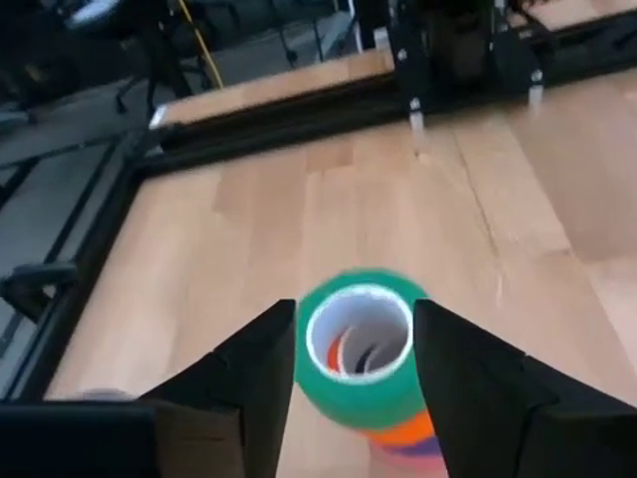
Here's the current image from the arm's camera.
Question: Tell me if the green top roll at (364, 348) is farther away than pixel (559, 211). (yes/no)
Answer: no

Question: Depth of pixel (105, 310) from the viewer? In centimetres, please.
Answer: 35.3

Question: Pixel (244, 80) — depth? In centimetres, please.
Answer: 263.6

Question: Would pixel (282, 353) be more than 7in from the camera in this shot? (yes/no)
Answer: no

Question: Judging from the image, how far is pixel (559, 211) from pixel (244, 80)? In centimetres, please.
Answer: 260.2

